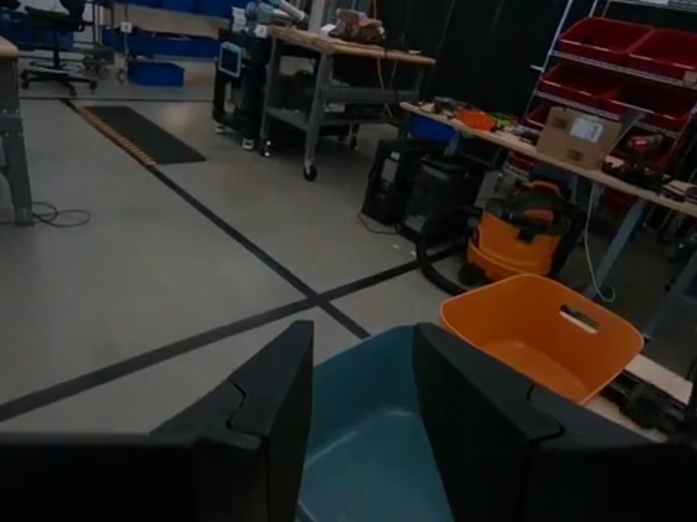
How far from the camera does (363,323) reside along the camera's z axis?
229.3 cm

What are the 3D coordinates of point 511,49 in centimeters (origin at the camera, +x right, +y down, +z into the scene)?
(148.0, -193.6, 439.3)

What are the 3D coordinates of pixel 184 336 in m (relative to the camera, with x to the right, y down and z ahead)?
(-0.672, 0.308, 1.903)

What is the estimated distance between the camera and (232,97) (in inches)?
170.61

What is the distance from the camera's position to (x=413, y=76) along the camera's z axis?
4.42 m

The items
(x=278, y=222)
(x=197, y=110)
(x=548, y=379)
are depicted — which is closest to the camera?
(x=548, y=379)

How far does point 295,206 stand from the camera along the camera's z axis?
10.908ft

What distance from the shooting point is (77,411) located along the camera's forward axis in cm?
147.4

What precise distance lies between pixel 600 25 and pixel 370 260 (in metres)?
2.99

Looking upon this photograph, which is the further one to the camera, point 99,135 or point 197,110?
point 197,110

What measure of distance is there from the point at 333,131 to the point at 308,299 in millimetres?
2759

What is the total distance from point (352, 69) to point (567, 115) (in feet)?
6.26

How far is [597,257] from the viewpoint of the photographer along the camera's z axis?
3.39 m

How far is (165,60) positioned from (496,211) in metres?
4.81

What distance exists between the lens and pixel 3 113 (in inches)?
81.14

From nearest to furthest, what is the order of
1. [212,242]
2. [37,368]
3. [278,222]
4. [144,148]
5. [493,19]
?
[37,368]
[212,242]
[278,222]
[144,148]
[493,19]

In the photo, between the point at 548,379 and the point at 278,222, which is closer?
the point at 548,379

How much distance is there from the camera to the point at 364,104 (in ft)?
13.90

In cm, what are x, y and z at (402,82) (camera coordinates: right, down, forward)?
(49.0, -163.1, 437.7)

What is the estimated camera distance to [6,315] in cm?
176.2

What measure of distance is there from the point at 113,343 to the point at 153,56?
498.4 centimetres

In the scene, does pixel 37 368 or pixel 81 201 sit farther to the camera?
pixel 81 201

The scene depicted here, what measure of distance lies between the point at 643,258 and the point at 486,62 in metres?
2.21
